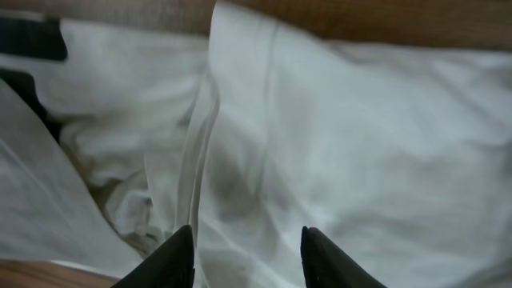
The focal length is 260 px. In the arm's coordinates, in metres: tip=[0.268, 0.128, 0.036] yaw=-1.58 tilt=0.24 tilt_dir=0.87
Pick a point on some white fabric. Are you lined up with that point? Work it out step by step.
White fabric: at (360, 148)
Going straight down, the gripper lands at: (268, 190)
Offset right in the image: about 0.043 m
Offset up in the image: about 0.024 m
Image right, in the arm's axes = (cos(yaw), sin(yaw)) = (cos(-1.58), sin(-1.58)) = (-0.009, -1.000)
Image up, in the arm's axes = (-sin(yaw), cos(yaw)) = (1.000, -0.009)
Move = offset right * image right + offset up * image up = 0.043 * (-0.009, -1.000) + 0.024 * (1.000, -0.009) = (0.024, -0.043) m
Goal = tip + move = (0.268, 0.128) + (0.024, -0.043) = (0.292, 0.085) m
Distance to move = sqrt(0.024^2 + (-0.043)^2) = 0.049 m
Lined up (within 0.02 m)? 0.049 >= 0.02, so no
